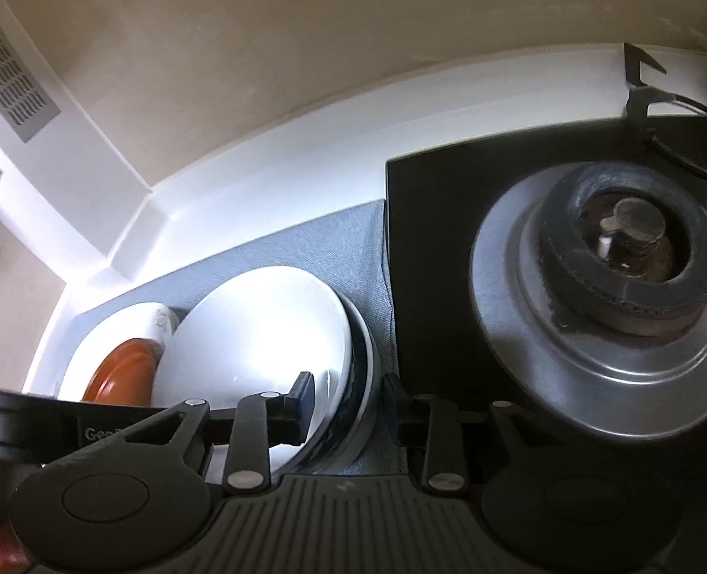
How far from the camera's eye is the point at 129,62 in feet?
0.968

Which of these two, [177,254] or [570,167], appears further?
[177,254]

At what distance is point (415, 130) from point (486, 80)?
0.338 feet

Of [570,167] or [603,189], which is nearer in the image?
[603,189]

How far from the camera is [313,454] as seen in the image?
0.382 feet

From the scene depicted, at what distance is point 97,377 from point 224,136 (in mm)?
331

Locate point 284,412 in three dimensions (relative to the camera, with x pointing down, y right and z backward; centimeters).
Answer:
(3.8, -2.1, -9.8)

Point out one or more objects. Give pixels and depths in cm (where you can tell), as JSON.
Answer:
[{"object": "stovetop", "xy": [433, 266], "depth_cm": 22.3}, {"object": "slatted vent", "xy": [22, 96]}, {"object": "burner", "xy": [603, 285], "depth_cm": 12.8}, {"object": "mat", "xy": [359, 248], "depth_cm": 25.5}, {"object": "white bowl", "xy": [258, 331], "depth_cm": 18.7}, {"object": "white plate", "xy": [124, 326], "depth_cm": 29.0}]

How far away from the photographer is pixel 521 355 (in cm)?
16.2

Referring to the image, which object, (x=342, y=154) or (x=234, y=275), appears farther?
(x=342, y=154)

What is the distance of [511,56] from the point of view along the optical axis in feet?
0.929

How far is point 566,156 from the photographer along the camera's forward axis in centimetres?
23.3

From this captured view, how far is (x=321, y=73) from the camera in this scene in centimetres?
33.3

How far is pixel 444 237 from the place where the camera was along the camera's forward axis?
0.235m

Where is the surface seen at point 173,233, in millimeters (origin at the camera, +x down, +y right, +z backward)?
(-78, -257, -443)

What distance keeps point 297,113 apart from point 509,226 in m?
0.285

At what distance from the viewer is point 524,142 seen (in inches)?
10.34

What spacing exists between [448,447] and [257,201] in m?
0.364
